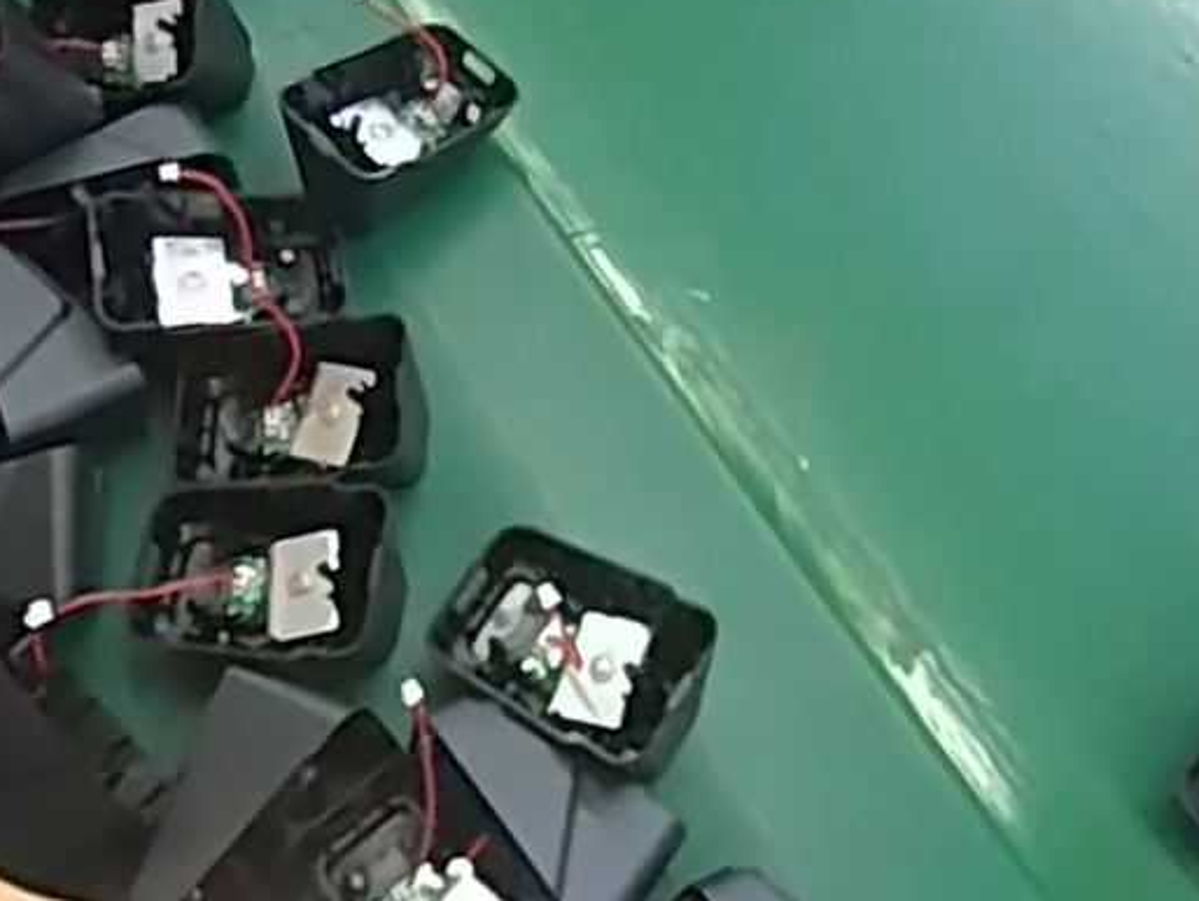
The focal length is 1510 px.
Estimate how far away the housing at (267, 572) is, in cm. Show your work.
Edges: (140, 577), (405, 579)
Physical size ≈ 6.8 cm
Apparent size = √((405 - 140)² + (579 - 577)²) = 265 px
Distance from the camera = focal length × physical size / apparent size = 1510 × 6.8 / 265 = 38.7 cm
